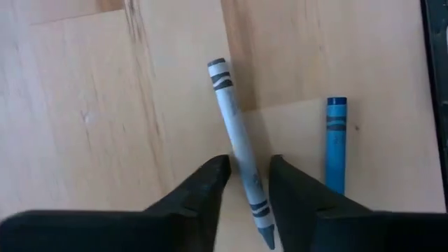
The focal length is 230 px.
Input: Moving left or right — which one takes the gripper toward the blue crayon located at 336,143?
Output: Right
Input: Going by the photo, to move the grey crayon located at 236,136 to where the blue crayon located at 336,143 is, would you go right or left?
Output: Right
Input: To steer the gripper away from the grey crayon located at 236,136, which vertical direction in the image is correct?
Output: Down
